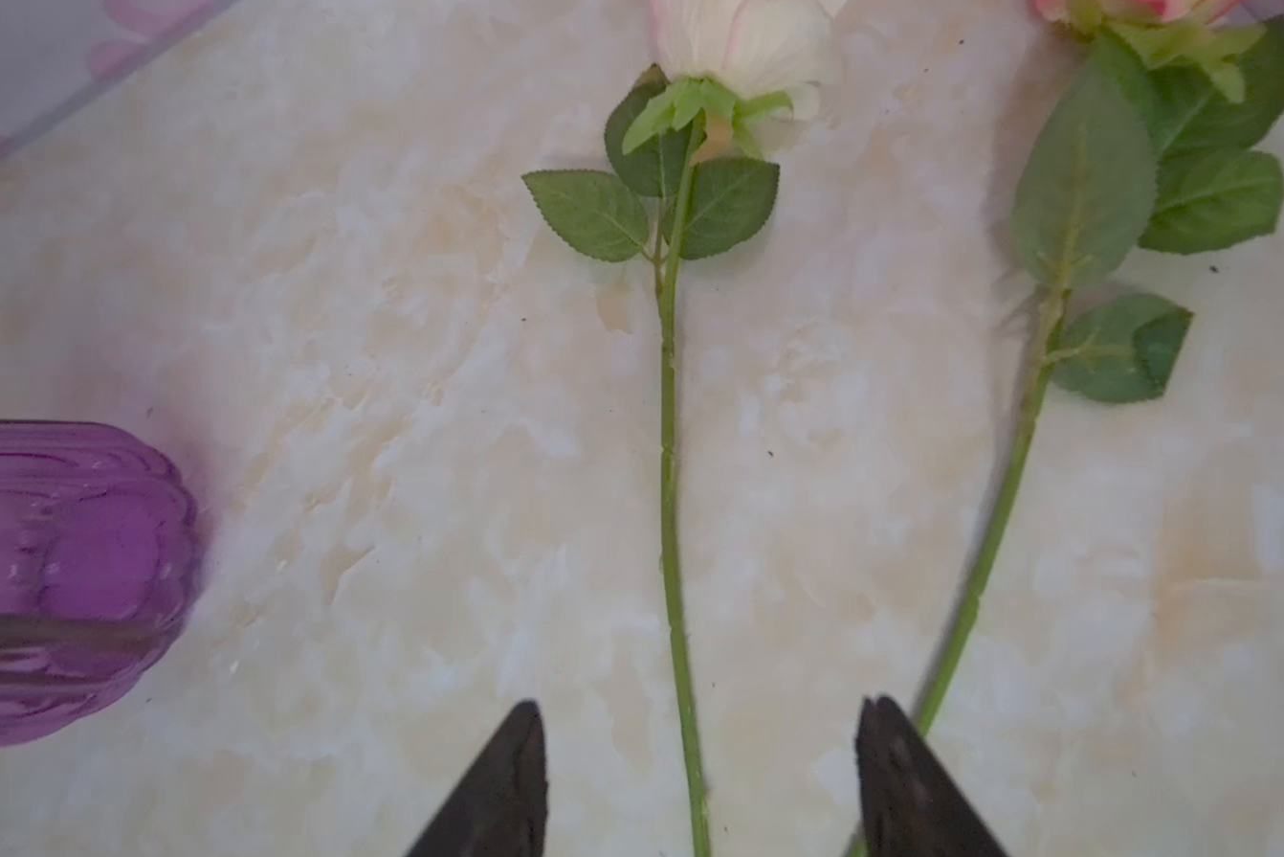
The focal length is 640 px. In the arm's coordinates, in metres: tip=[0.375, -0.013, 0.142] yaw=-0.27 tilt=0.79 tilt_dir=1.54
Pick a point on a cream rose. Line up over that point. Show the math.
Cream rose: at (668, 421)
Going straight down, the gripper lands at: (774, 649)
Offset right in the picture ≈ -0.034 m
Offset up in the picture ≈ 0.070 m
Picture right, in the arm's axes = (cos(yaw), sin(yaw)) = (cos(-0.27), sin(-0.27)) = (0.964, -0.267)
Picture up, in the arm's axes = (-sin(yaw), cos(yaw)) = (0.267, 0.964)
Move = offset right * picture right + offset up * picture up = -0.034 * (0.964, -0.267) + 0.070 * (0.267, 0.964) = (-0.014, 0.077) m
Target = tip + move = (0.375, -0.013) + (-0.014, 0.077) = (0.361, 0.064) m
Length of the move = sqrt((-0.014)^2 + 0.077^2) = 0.078 m
Lined up already (within 0.02 m)? 0.078 >= 0.02, so no
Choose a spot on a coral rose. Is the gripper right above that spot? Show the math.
Coral rose: at (1015, 450)
Going straight down, the gripper lands at: (774, 649)
Offset right in the picture ≈ 0.080 m
Offset up in the picture ≈ 0.057 m
Picture right, in the arm's axes = (cos(yaw), sin(yaw)) = (cos(-0.27), sin(-0.27)) = (0.964, -0.267)
Picture up, in the arm's axes = (-sin(yaw), cos(yaw)) = (0.267, 0.964)
Move = offset right * picture right + offset up * picture up = 0.080 * (0.964, -0.267) + 0.057 * (0.267, 0.964) = (0.092, 0.034) m
Target = tip + move = (0.375, -0.013) + (0.092, 0.034) = (0.467, 0.021) m
Length of the move = sqrt(0.092^2 + 0.034^2) = 0.098 m
Lined up (within 0.02 m)? 0.098 >= 0.02, so no
